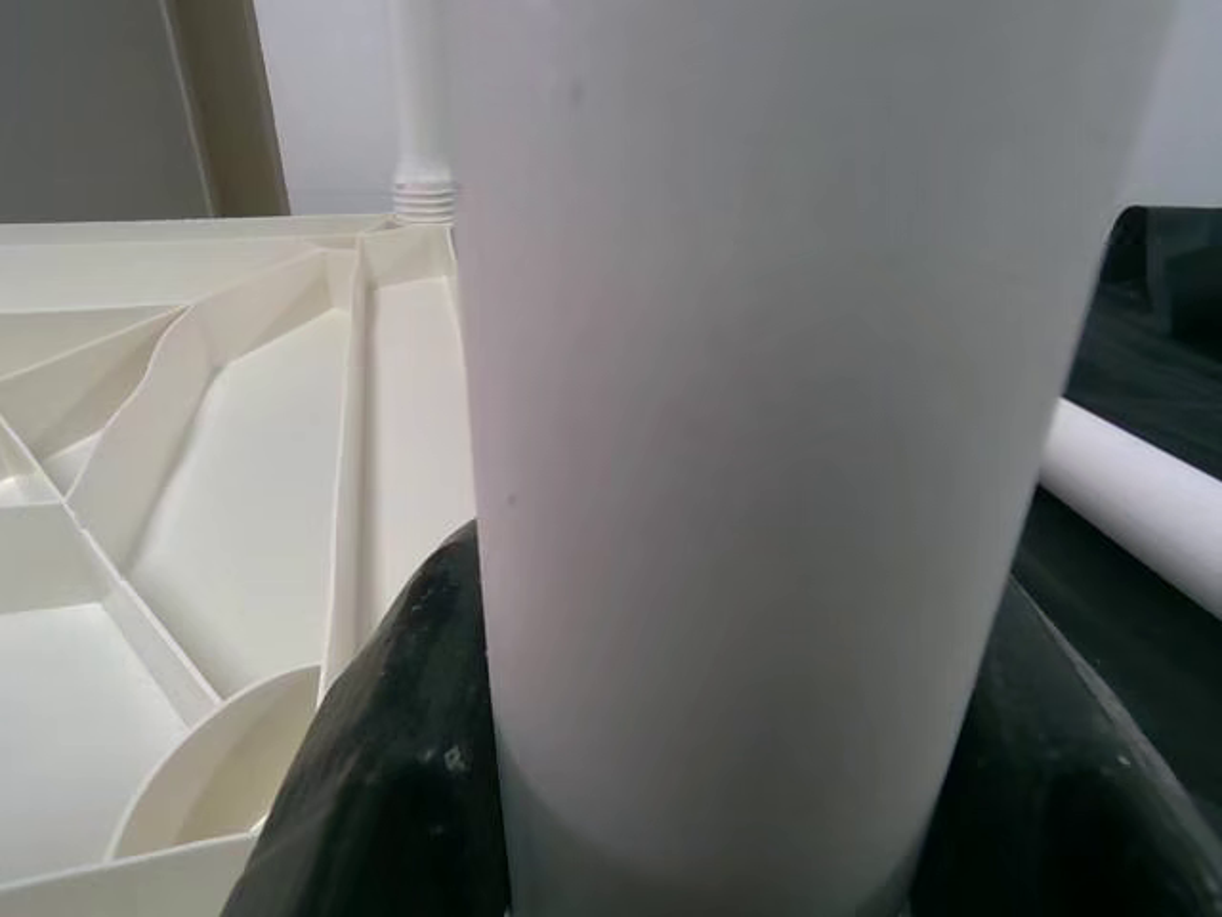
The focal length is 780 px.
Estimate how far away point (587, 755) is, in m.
0.055
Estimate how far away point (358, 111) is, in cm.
48.5
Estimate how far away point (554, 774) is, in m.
0.057
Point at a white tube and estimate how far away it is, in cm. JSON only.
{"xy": [1156, 505], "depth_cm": 24.5}
